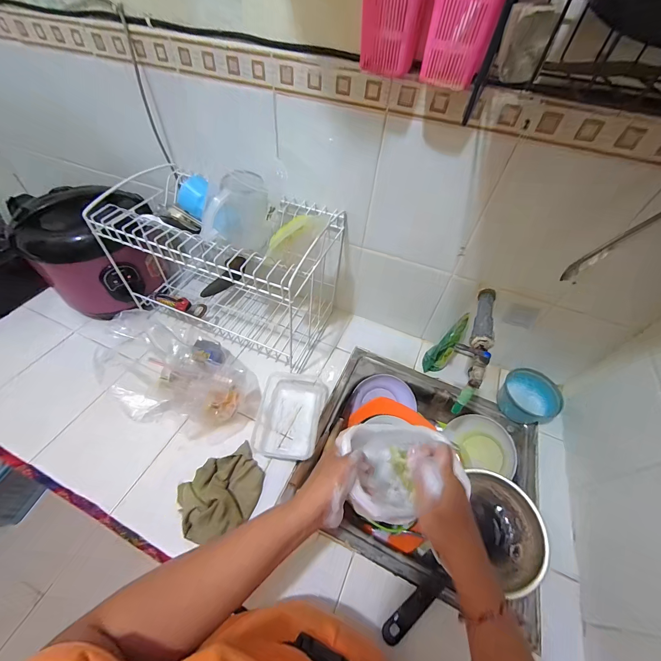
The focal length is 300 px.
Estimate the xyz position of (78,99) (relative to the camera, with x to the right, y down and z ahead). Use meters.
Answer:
(-0.624, -0.570, 0.730)

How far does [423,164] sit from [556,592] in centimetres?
78.1

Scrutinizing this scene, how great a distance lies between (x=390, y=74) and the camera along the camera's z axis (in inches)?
15.36

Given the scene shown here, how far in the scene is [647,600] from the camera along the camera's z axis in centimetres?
38.8

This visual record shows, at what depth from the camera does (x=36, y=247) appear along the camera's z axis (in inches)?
24.61

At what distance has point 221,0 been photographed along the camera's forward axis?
0.448 m

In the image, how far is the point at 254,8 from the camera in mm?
432

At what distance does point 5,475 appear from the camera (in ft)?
3.207

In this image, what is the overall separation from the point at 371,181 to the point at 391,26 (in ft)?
0.688

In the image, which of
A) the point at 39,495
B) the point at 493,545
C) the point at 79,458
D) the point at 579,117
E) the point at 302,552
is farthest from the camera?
the point at 39,495

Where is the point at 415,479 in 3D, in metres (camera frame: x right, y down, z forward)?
(0.099, 0.174, 0.346)

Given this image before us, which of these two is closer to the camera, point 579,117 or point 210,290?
point 579,117

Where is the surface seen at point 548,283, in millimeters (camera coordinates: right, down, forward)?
(427, -93, 579)

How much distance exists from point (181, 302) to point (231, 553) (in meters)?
0.559

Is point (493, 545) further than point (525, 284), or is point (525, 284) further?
point (525, 284)

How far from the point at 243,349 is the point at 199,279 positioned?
0.255 metres

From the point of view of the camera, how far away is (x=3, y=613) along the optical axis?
1016mm

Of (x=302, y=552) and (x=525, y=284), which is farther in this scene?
(x=525, y=284)

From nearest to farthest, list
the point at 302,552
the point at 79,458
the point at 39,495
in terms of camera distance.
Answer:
the point at 302,552, the point at 79,458, the point at 39,495

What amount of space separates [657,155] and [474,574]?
54.2 cm

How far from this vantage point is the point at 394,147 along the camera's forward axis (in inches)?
19.23

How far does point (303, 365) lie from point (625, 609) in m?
0.639

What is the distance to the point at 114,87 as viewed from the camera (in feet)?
2.534
